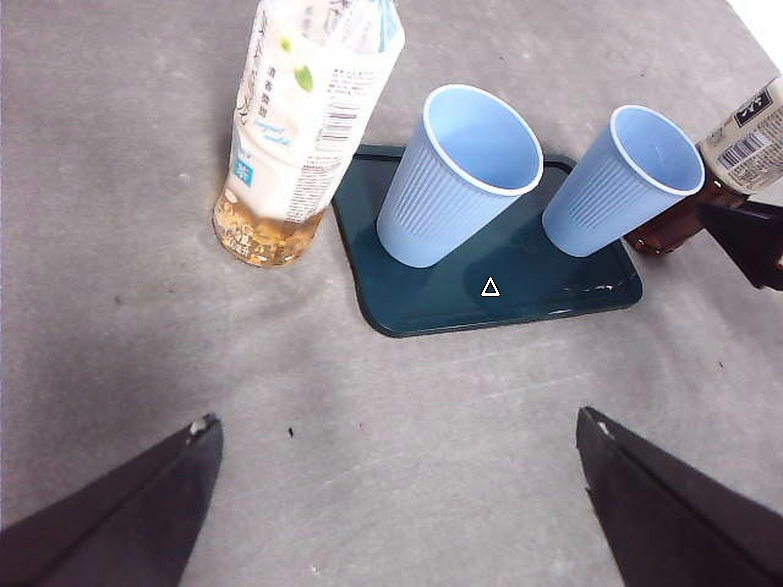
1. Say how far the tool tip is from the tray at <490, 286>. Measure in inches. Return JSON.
{"estimate_in": 12.2}
